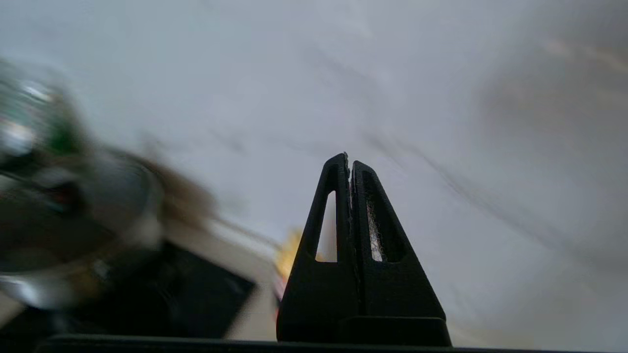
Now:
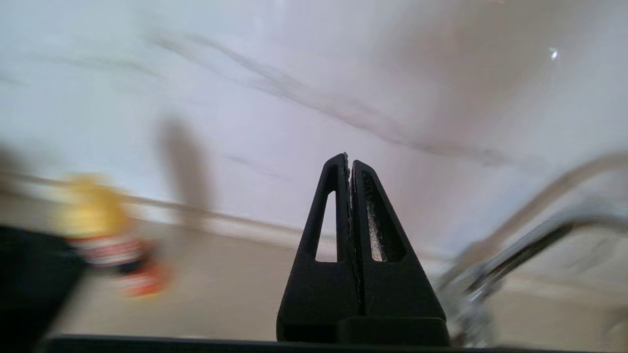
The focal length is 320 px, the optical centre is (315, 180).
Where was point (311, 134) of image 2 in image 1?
[472, 219]
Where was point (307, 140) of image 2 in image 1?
[466, 224]
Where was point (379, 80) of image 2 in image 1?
[556, 186]
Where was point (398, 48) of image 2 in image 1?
[584, 163]
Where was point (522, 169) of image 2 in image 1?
out of view
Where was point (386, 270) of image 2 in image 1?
on the gripper
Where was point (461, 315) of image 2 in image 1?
out of view
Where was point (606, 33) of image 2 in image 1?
out of view
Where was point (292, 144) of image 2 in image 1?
[450, 225]
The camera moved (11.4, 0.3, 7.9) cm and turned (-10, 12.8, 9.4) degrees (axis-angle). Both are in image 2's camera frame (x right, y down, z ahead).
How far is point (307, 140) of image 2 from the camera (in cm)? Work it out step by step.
Same point in image 1: (466, 224)
Lens distortion: small
Without the rotation = (466, 224) rotated by (10, -12.8, -9.4) degrees = (386, 149)
Disparity in x = 386 - 307 = 79 px
Pixels from centre = 386 - 315 = 71 px
Depth = (focal length * move right - pixels from centre * move ahead) / disparity = (320 * 11.4 - 71 * 7.9) / 79 = (3648 - 560.9) / 79 = 3087.1 / 79 = 39.1 cm
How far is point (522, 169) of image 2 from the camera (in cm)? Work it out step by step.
Same point in image 1: out of view, so can't triangulate
Depth ~ 37.3 cm
